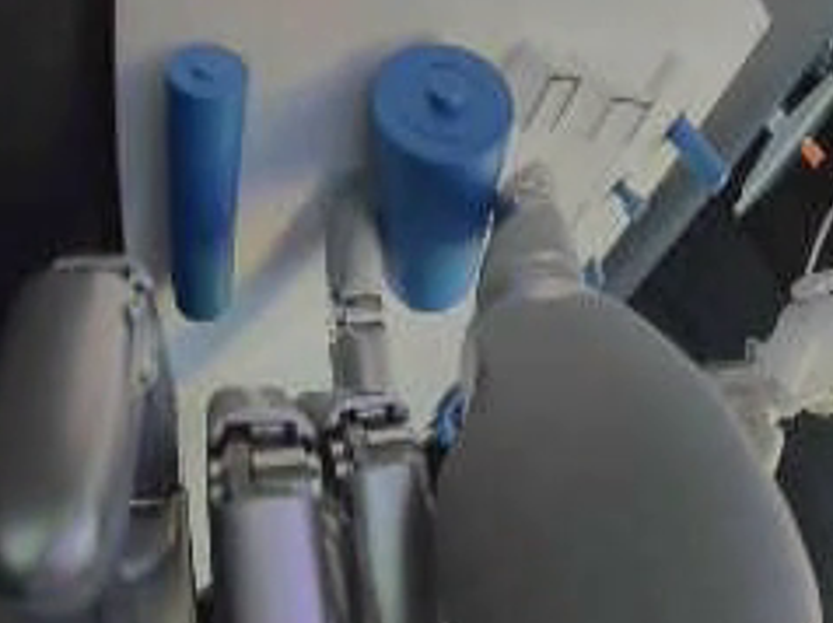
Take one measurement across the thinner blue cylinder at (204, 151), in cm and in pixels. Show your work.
Real size: about 4.6 cm
Opposite edges: (204, 47), (204, 320)
Size in pixels = 320 - 47 = 273 px
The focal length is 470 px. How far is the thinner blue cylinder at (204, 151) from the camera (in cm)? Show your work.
Distance = focal length * real size / size in pixels = 470 * 4.6 / 273 = 7.9 cm
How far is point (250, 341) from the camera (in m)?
0.144
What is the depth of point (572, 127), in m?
0.158
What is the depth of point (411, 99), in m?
0.100
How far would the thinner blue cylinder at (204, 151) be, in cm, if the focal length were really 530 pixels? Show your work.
Distance = focal length * real size / size in pixels = 530 * 4.6 / 273 = 8.9 cm
